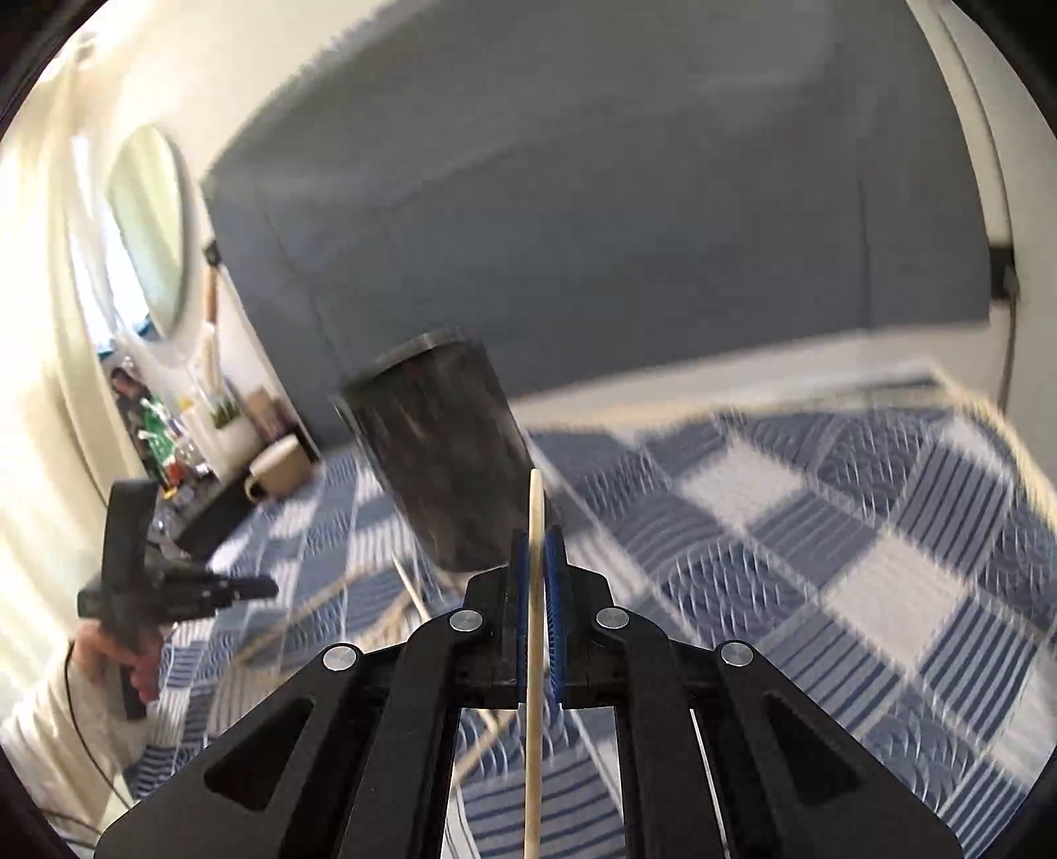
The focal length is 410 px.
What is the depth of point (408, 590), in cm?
29.7
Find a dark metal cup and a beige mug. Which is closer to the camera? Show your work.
Dark metal cup: pixel (431, 419), depth ≈ 22.7 cm
Beige mug: pixel (281, 469), depth ≈ 54.6 cm
Depths: 22.7 < 54.6
Answer: dark metal cup
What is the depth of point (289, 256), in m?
0.513
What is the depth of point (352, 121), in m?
0.376
